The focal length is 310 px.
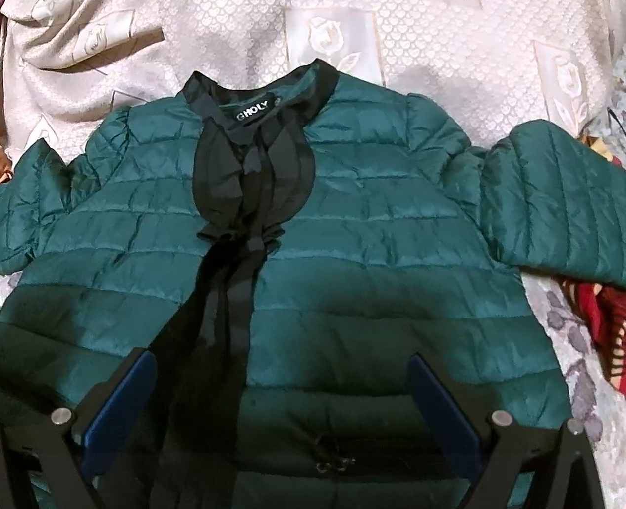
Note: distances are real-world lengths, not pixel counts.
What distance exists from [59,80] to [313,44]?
41.1cm

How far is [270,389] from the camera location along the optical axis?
0.141 metres

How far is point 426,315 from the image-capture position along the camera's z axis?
0.566 ft

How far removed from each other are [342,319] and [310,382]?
4.2cm

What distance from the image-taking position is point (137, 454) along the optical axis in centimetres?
10.7

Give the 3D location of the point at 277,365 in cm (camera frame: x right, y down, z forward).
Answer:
(-1.8, 5.8, 15.0)

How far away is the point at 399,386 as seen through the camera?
14.1 cm

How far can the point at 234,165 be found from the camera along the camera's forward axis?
0.940 feet

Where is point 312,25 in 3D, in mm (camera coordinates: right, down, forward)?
(8, -284, 299)

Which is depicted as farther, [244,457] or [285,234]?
[285,234]

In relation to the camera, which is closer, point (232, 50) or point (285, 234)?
point (285, 234)

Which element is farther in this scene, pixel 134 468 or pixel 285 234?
pixel 285 234

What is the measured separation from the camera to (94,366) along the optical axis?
14.0 cm

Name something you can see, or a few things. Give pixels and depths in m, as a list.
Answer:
- jacket (342, 248): 0.220 m

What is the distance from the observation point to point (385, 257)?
0.216m

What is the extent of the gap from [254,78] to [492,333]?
35.4cm

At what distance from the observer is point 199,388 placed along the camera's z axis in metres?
0.141

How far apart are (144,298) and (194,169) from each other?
0.156 meters
